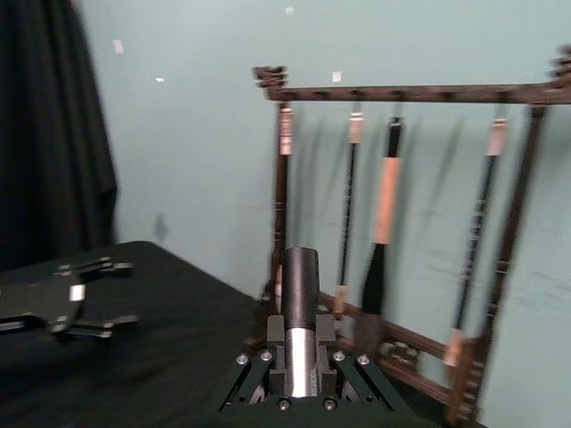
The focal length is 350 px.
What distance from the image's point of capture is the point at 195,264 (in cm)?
72.5

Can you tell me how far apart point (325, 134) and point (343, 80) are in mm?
65

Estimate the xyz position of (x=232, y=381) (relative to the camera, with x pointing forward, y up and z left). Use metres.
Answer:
(0.133, -0.063, 0.019)

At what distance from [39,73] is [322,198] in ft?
2.463

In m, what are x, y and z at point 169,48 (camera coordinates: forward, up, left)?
(0.647, 0.308, 0.212)

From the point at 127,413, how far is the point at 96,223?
66.8 cm

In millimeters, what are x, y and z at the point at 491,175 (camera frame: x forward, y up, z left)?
(265, 30, -158)

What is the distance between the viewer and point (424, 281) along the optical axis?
14.92 inches

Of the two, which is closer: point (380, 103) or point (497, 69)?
point (497, 69)

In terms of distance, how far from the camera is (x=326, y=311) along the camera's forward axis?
1.354ft

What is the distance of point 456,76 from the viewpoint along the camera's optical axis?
32.6 cm

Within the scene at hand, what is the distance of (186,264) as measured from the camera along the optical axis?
72.6 centimetres

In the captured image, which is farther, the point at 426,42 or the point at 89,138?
the point at 89,138

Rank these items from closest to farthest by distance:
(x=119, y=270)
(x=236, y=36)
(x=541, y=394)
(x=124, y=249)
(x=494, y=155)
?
1. (x=494, y=155)
2. (x=541, y=394)
3. (x=119, y=270)
4. (x=236, y=36)
5. (x=124, y=249)

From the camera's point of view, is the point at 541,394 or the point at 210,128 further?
the point at 210,128

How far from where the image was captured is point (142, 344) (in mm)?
476

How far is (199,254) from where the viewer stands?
2.330ft

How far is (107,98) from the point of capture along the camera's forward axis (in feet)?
2.843

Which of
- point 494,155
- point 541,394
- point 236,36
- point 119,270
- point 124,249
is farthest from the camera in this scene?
point 124,249

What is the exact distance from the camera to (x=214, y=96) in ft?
1.913

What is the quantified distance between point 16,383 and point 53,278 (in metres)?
0.157

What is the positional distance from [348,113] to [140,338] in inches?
16.17

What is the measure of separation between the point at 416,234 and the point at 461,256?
1.94 inches
